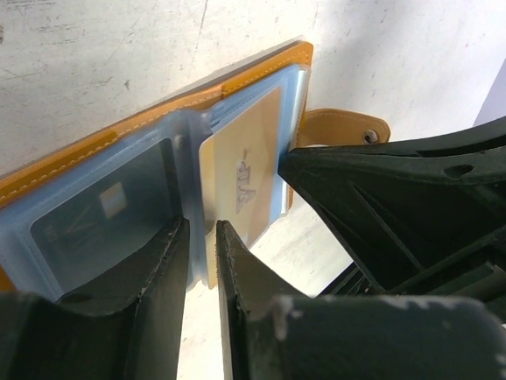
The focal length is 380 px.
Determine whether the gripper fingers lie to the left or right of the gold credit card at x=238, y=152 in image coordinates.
left
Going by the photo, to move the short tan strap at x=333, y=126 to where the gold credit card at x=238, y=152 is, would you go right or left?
left
